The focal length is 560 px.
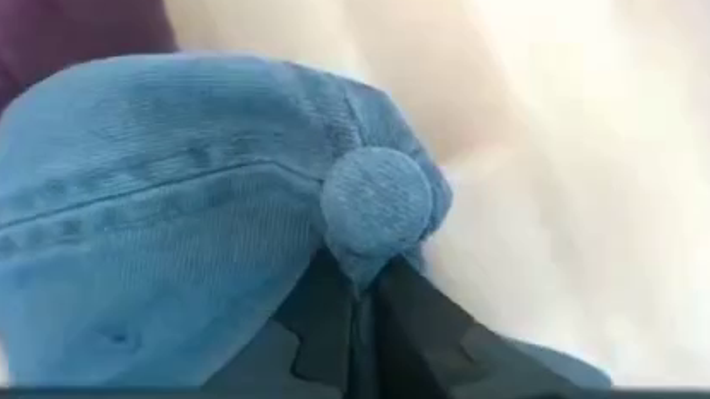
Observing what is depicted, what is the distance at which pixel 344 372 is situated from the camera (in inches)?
2.52

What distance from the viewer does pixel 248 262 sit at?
4.34 inches

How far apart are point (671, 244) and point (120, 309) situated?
18.9 centimetres

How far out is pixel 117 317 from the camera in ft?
0.372

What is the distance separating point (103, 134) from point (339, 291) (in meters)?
0.065

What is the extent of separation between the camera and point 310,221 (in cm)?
10.7

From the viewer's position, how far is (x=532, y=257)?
0.207 meters

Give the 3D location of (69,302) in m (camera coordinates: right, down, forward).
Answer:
(-0.060, 0.022, 0.113)

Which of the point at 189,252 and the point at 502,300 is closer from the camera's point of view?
the point at 189,252

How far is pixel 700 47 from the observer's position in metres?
0.208

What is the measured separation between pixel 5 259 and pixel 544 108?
0.176 m

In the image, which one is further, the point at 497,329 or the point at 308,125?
the point at 497,329

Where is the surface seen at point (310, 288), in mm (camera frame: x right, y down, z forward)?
(-7, 13, 84)

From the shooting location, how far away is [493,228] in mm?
206

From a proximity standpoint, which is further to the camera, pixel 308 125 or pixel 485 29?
pixel 485 29

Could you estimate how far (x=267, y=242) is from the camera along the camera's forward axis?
0.358ft

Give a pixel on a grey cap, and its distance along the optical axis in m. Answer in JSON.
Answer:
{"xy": [173, 204], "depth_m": 0.112}
